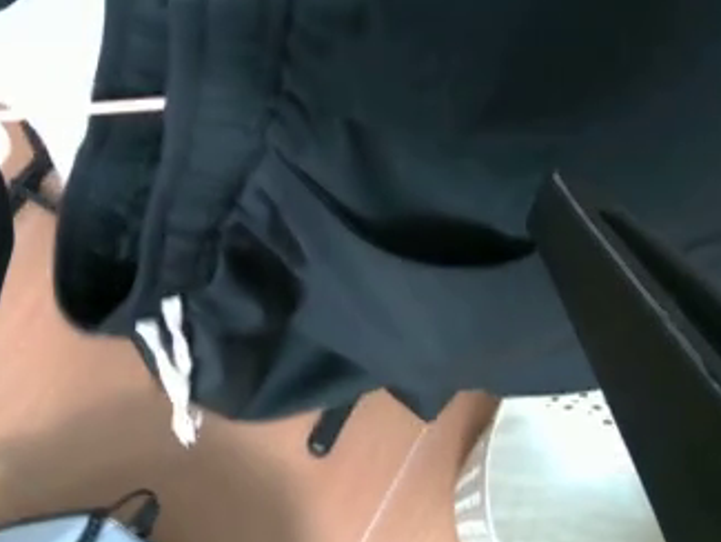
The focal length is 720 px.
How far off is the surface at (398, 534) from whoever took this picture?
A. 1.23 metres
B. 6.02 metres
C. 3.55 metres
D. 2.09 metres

A.

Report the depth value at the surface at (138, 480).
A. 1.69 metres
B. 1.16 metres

B.

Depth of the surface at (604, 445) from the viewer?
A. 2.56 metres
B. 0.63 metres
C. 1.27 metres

C.

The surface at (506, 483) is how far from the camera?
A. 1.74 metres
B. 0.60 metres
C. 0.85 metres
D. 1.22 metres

D.

